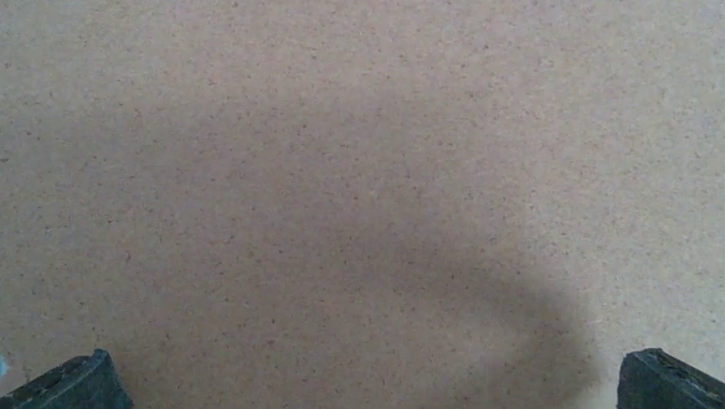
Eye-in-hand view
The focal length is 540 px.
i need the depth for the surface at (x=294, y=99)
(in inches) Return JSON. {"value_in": 4.2}
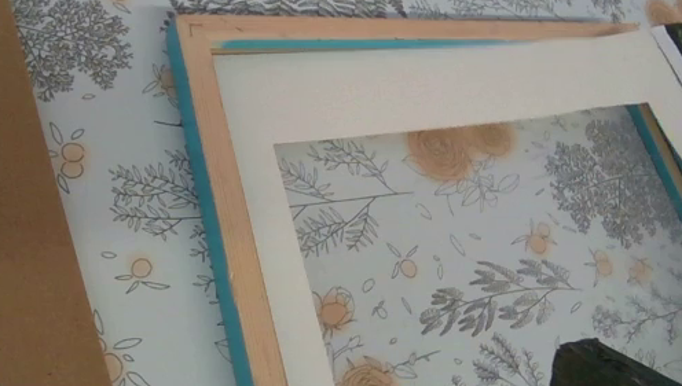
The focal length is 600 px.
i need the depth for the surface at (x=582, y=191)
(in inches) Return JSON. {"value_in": 15.1}
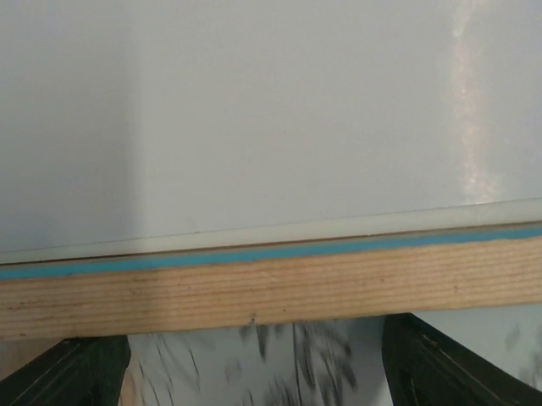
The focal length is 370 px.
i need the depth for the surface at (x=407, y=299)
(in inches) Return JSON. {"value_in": 3.1}
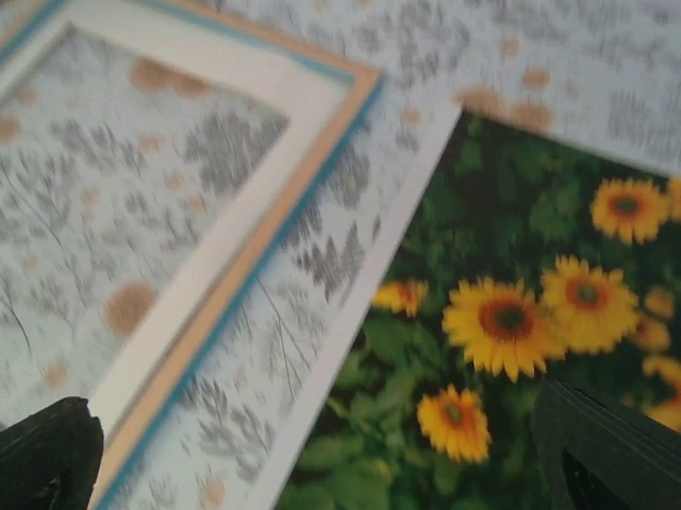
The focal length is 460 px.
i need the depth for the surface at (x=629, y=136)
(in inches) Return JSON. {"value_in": 13.9}
